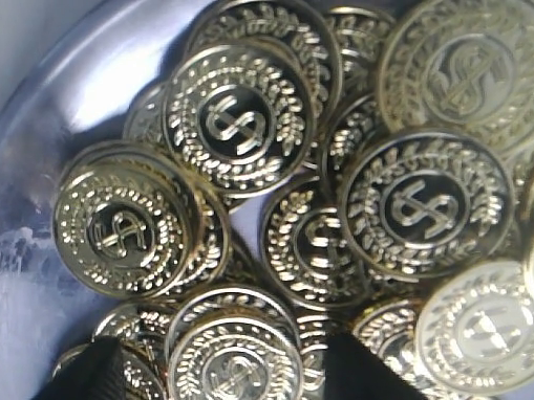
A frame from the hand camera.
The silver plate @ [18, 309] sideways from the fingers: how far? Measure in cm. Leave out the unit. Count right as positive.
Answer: -5.5
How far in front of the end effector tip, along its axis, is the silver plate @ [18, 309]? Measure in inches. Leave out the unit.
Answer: 0.9
